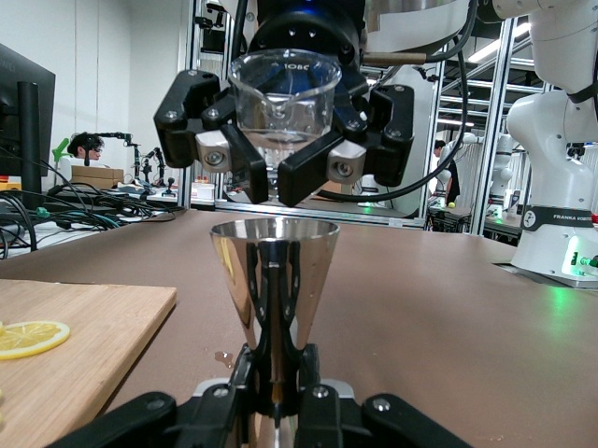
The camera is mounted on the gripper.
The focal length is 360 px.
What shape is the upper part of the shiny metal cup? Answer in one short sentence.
It is a cone that flares out to a round, open rim.
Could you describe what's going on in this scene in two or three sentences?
In what looks like a robotics lab, a black gripper holds a shiny metal jigger upright over a brown work surface while another robotic gripper holds a clear glass beaker above it. A wooden board with a slice of citrus sits on the left, and a white robot arm stands on the right. Cables, a monitor and metal framing fill the background, where people are partly visible.
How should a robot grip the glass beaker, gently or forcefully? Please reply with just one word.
Gently
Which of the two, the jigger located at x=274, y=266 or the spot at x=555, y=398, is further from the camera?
The spot at x=555, y=398 is further.
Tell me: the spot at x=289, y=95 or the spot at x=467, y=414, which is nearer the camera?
Should be the spot at x=289, y=95.
